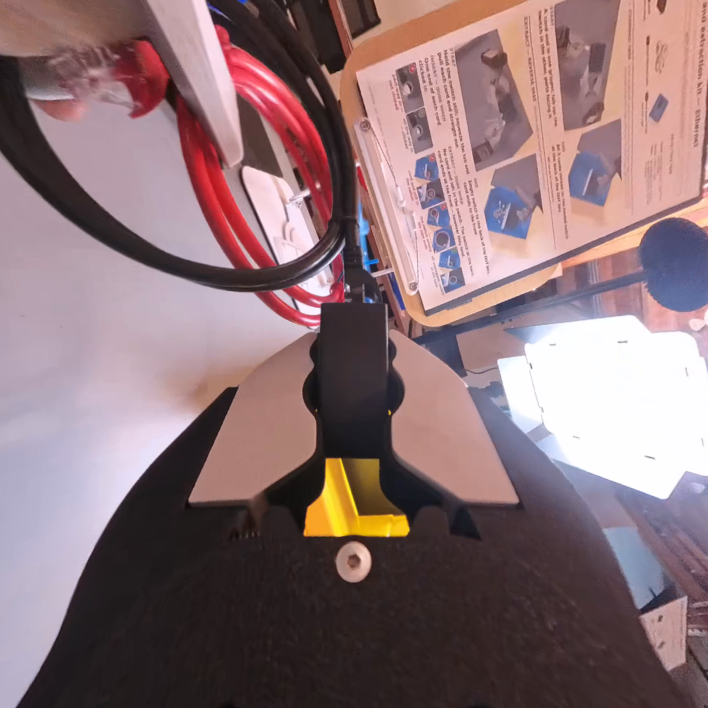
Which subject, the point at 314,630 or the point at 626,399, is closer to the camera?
the point at 314,630

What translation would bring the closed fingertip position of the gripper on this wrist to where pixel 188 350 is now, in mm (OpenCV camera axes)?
(-124, 5, 79)

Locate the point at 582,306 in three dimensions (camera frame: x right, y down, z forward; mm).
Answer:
(2002, -419, 2608)

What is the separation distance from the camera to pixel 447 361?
7.816 ft

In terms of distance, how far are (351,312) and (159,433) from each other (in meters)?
0.164

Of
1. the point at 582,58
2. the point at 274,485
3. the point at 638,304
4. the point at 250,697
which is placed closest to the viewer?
the point at 250,697

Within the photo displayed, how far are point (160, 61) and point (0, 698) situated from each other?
225 mm

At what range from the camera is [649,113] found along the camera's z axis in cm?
38.1

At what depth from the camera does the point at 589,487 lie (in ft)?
11.616

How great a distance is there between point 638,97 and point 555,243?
18.7 cm

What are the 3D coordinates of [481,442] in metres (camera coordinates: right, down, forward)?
(0.033, 0.023, 0.076)

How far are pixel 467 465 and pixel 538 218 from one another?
1.487 feet

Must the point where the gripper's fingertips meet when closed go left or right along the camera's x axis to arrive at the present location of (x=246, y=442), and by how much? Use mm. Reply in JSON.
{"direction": "left", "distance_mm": 27}

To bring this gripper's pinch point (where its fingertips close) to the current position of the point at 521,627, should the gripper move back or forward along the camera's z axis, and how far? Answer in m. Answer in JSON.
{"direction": "back", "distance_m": 0.102}

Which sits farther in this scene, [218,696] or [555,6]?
[555,6]

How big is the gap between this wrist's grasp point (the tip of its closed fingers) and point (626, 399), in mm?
570

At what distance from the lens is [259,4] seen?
0.330ft

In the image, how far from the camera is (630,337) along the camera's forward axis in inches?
17.67

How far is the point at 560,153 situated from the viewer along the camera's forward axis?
38.0 centimetres

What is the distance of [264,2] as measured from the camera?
0.327ft

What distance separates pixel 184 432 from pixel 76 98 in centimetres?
12.0

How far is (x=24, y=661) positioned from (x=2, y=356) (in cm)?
12.1

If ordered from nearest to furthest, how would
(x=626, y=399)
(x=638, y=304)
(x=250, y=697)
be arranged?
(x=250, y=697)
(x=626, y=399)
(x=638, y=304)

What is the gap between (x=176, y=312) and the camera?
22.3 centimetres

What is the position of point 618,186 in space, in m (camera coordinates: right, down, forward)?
(0.363, -0.230, 0.407)

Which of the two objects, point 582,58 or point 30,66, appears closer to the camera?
point 30,66

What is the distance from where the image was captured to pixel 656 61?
361 mm
